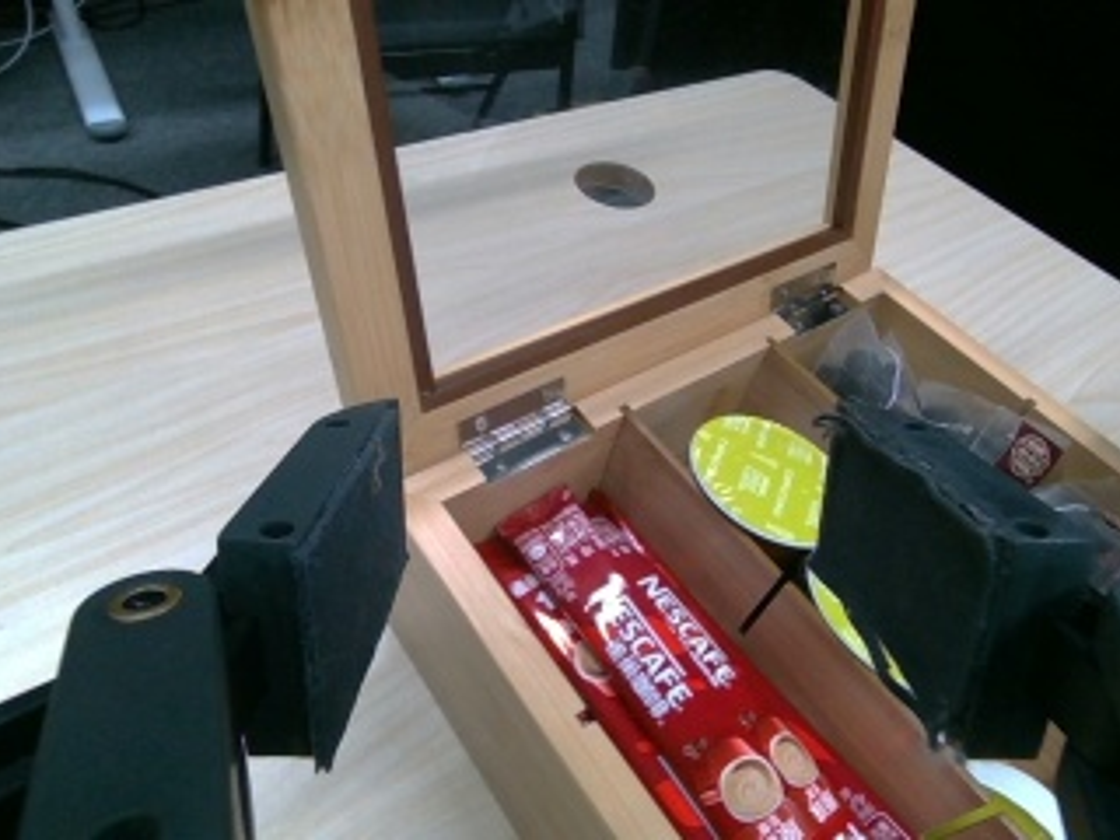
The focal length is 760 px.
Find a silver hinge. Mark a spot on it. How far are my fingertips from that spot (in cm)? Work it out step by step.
Where the fingertips would meet: at (617, 470), depth ≈ 11.4 cm
Silver hinge: at (519, 432), depth ≈ 22.7 cm
Forward = object depth − fingertip depth = 22.7 − 11.4 = 11.3 cm
Right of the fingertips ≈ -2.0 cm
Down from the fingertips ≈ -0.4 cm
Distance = √(forward² + right² + down²) = √(11.3² + (-2.0)² + (-0.4)²) = 11.5 cm
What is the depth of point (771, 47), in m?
0.256
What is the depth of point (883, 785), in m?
0.200
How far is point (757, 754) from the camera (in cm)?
19.0
